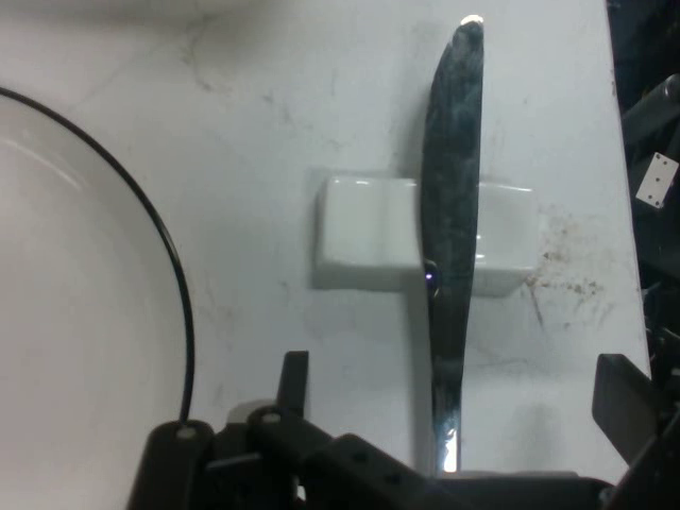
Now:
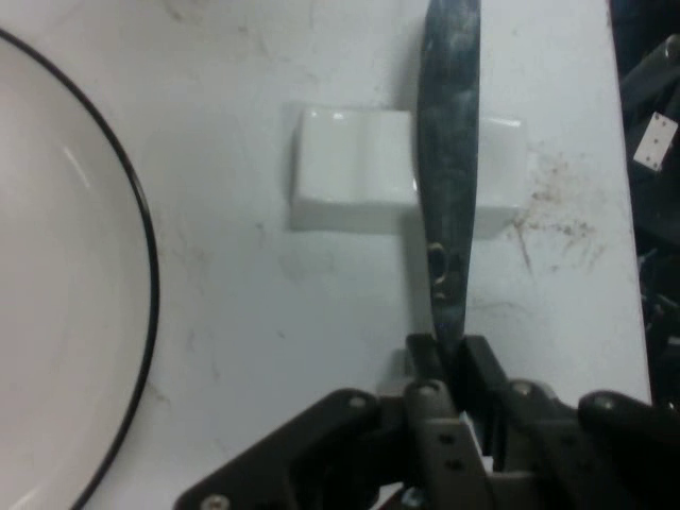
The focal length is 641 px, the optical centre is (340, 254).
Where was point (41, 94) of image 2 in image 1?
[80, 162]
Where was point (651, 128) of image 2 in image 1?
[653, 167]
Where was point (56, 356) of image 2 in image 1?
[93, 412]
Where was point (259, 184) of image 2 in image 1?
[284, 245]
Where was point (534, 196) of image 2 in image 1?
[545, 255]
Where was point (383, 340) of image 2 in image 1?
[402, 395]
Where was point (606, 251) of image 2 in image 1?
[614, 308]
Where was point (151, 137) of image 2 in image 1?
[182, 201]
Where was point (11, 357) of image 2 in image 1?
[49, 414]
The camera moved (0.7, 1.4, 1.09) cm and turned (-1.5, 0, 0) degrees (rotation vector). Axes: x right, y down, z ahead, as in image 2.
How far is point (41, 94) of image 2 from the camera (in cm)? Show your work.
Match in image 1: (80, 162)
Lens distortion: small
Without the rotation = (80, 162) rotated by (1.5, 0, 0) degrees = (79, 145)
Shift in y = 145 - 94 = 51 px
Pixels from centre = 145 - 254 = -109 px
Depth = (focal length × move down - pixels from centre × move ahead) / shift = (641 × 1.4 - (-109) × 1.09) / 51 = (897.4 - (-118.81)) / 51 = 1016.21 / 51 = 19.9 cm
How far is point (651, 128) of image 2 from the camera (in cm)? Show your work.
Match in image 1: (653, 167)
Lens distortion: small
Without the rotation = (653, 167) rotated by (1.5, 0, 0) degrees = (654, 150)
Shift in y = 150 - 128 = 22 px
Pixels from centre = 150 - 254 = -104 px
Depth = (focal length × move down - pixels from centre × move ahead) / shift = (641 × 1.4 - (-104) × 1.09) / 22 = (897.4 - (-113.36)) / 22 = 1010.76 / 22 = 45.9 cm
